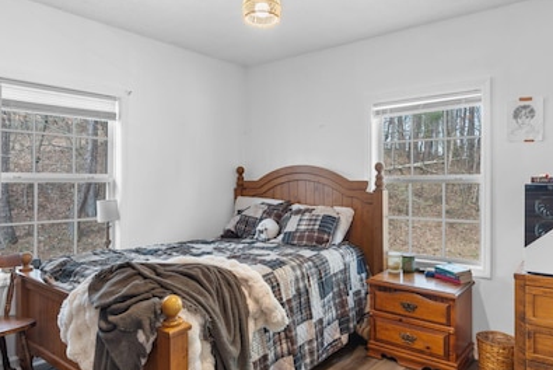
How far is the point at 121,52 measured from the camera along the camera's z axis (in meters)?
3.53

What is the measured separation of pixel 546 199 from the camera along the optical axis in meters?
2.27

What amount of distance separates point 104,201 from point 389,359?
7.94ft

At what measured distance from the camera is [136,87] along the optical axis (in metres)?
3.63

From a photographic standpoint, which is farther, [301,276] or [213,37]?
[213,37]

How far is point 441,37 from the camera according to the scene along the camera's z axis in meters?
3.21

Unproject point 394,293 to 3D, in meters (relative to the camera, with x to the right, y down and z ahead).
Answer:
(0.85, 0.78, 2.95)

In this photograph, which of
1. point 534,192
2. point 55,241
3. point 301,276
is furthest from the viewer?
point 55,241

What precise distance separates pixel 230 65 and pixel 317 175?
5.12 feet

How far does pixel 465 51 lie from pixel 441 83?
0.28 m

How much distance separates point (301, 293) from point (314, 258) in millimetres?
319

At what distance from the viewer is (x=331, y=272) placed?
9.83 feet

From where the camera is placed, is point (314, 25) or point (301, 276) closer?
point (301, 276)

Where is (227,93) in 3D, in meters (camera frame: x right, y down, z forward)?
(-0.50, -0.96, 4.41)

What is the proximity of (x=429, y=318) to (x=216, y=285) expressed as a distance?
1565mm

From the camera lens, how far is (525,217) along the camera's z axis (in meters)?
2.33

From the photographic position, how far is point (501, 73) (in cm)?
293

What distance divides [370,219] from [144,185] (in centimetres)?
196

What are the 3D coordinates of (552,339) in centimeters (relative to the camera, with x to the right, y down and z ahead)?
(152, 85, 221)

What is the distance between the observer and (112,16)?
3251 millimetres

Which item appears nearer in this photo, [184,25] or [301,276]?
[301,276]

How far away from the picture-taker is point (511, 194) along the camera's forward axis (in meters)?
2.88

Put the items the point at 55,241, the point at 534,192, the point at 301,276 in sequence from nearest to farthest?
the point at 534,192 < the point at 301,276 < the point at 55,241
